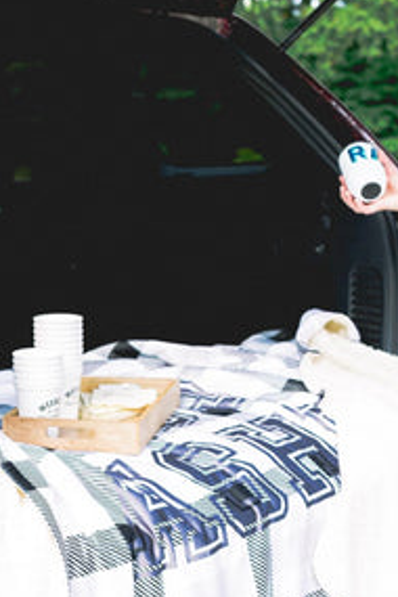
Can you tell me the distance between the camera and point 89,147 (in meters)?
3.68

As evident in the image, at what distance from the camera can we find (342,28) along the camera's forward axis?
1222 cm

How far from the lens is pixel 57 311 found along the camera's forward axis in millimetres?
3648

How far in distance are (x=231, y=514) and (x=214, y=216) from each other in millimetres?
1493

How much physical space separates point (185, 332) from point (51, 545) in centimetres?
175

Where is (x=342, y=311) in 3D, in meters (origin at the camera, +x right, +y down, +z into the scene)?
(0.41, 0.04, 3.33)

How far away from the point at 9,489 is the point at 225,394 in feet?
3.42

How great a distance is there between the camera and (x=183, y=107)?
3667 millimetres

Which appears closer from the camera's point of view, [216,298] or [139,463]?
[139,463]

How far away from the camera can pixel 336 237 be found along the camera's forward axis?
3.32m

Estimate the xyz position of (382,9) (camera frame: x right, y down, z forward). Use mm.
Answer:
(1946, -3071, 12356)

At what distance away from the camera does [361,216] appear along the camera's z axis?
10.4 feet

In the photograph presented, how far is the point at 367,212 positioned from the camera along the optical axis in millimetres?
2915

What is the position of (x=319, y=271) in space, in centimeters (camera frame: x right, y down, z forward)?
(35, -8, 342)

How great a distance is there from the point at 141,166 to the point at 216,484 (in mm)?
1518

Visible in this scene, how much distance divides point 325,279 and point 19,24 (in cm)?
113

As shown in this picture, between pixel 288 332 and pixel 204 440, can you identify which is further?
pixel 288 332

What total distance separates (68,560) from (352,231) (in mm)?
1469

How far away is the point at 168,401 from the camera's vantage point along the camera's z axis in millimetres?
2888

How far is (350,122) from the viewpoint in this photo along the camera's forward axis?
324cm

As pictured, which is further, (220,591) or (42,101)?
(42,101)
